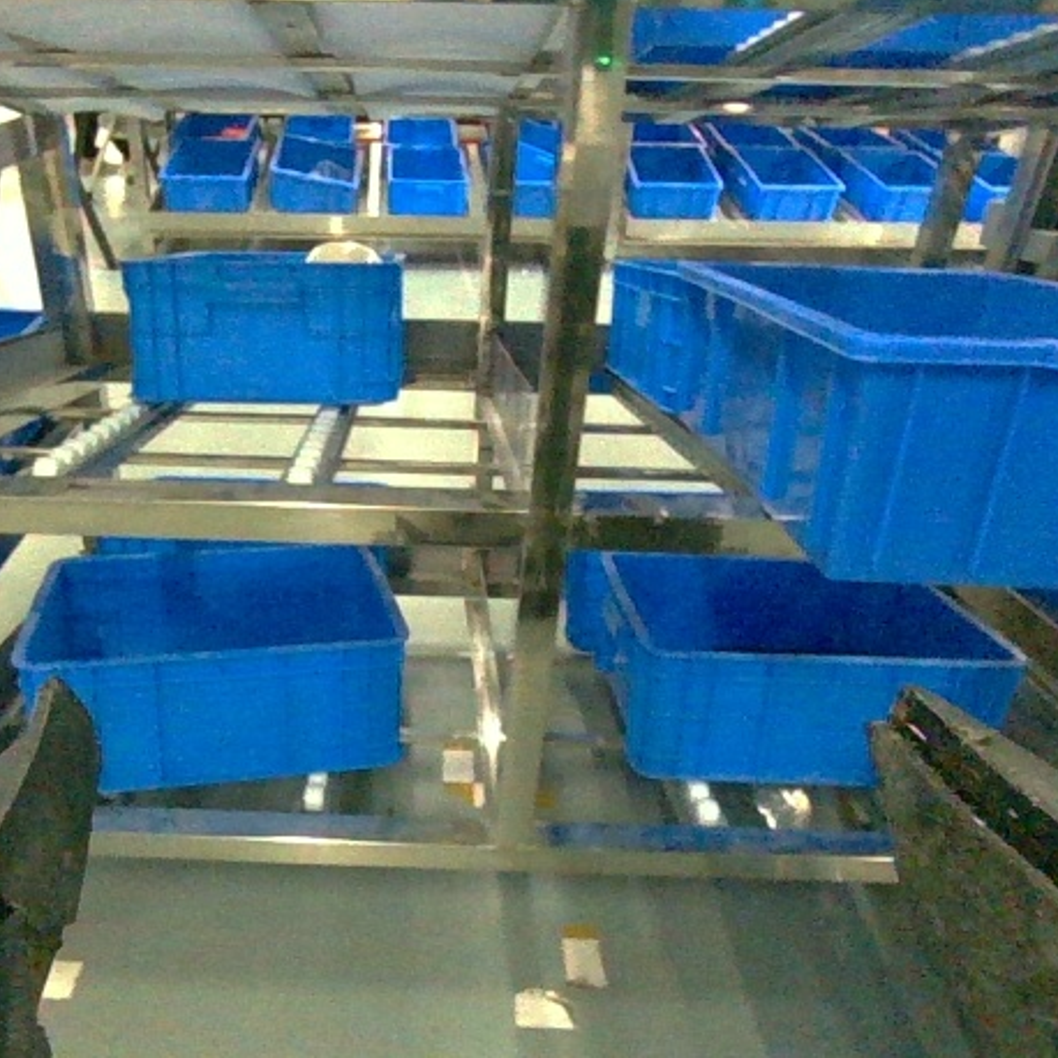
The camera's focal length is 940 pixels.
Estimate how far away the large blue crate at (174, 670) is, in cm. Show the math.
Real size: about 40.1 cm
Edges: (20, 678), (403, 660)
Apparent size = sqrt((403 - 20)^2 + (678 - 660)^2) = 383 px
Depth = focal length * real size / apparent size = 940 * 40.1 / 383 = 98.4 cm
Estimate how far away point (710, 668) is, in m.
1.034
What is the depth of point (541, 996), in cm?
114.5
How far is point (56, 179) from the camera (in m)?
1.300
